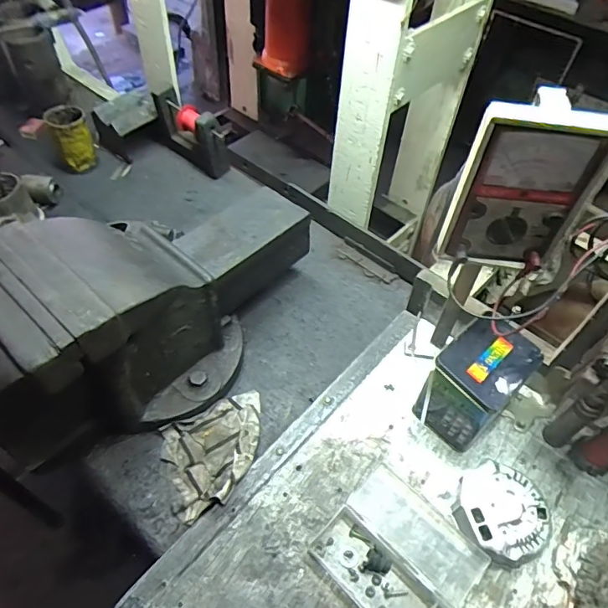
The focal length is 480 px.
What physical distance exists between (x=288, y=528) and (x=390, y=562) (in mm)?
127

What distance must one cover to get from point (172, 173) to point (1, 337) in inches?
24.99

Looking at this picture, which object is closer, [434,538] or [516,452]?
[434,538]

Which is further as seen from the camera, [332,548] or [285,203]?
[285,203]

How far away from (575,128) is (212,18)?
2492mm

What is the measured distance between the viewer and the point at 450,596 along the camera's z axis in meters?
0.551

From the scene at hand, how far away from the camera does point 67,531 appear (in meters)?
1.277

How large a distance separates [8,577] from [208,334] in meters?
1.033

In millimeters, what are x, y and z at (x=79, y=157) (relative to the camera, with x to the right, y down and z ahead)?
(-467, -304, 1003)

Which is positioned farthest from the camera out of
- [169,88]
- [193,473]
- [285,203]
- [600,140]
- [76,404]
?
[169,88]

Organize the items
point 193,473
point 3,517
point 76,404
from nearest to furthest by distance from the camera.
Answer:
point 76,404
point 193,473
point 3,517

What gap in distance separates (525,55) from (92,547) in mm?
2561

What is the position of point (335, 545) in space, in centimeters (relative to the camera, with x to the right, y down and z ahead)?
(3.8, 29.1, 58.2)

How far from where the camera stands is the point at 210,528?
596mm

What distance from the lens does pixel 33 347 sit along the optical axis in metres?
0.450

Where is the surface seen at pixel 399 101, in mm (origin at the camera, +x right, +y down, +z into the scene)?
(168, -357, 853)

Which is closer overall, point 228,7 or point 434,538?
point 434,538

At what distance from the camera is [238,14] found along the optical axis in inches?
53.16

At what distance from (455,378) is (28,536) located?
1.224 m

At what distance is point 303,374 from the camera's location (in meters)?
0.774

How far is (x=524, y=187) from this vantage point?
0.468 meters

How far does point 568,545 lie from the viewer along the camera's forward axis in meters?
0.578

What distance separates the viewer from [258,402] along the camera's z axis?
727mm
